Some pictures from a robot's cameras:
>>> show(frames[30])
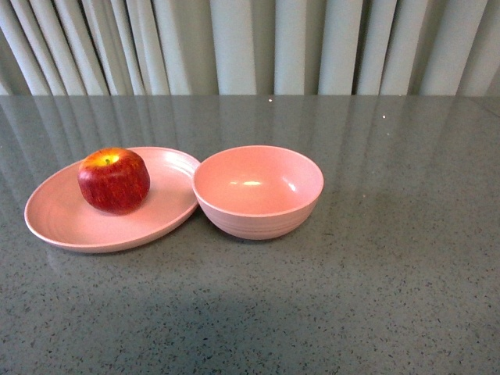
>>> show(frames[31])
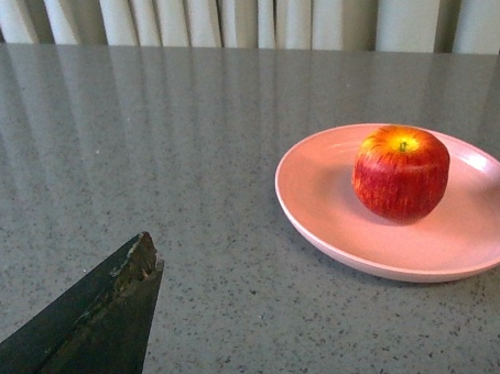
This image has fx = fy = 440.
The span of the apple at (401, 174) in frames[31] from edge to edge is 7 cm.
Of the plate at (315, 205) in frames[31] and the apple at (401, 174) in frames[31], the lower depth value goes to the apple.
